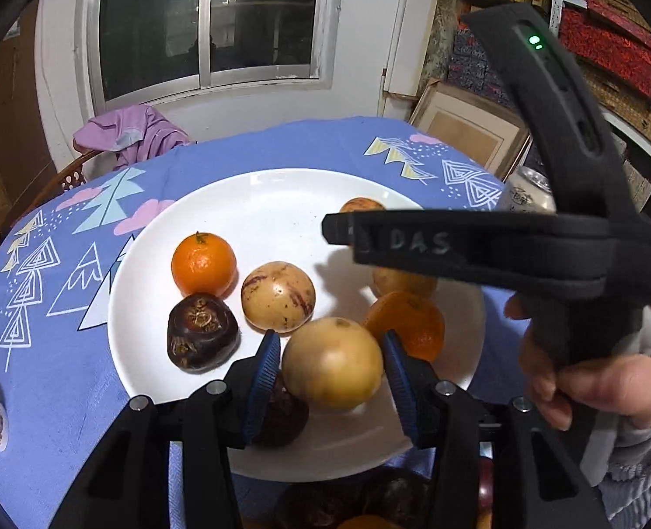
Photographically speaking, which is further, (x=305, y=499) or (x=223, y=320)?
(x=223, y=320)

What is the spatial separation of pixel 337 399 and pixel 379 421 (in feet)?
0.14

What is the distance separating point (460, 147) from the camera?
1042 millimetres

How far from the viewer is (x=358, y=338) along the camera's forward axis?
0.354 feet

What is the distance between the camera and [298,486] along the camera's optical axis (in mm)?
94

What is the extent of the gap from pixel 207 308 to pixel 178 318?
0.02 metres

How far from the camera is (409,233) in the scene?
74 mm

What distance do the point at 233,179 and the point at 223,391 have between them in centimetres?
21.3

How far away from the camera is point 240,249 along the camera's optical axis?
0.692ft

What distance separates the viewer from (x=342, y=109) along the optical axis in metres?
1.20

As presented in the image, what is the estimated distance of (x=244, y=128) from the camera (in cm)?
108.8

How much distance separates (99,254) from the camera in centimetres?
20.4

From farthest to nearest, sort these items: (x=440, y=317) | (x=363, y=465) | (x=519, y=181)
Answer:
(x=519, y=181), (x=440, y=317), (x=363, y=465)

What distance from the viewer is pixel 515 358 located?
16.4cm

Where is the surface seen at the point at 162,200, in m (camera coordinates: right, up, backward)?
(-0.186, 0.073, -0.260)

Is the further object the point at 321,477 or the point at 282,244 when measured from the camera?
the point at 282,244

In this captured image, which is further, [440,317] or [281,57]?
[281,57]

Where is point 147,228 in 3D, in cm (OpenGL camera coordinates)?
(-14.2, 2.9, -17.9)

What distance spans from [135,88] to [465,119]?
5.072ft

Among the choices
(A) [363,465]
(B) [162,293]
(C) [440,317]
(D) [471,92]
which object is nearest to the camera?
(A) [363,465]

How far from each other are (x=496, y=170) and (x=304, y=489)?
119.5 centimetres

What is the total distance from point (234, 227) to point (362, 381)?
177 mm

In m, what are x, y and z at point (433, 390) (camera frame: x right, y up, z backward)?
(0.033, -0.039, -0.072)
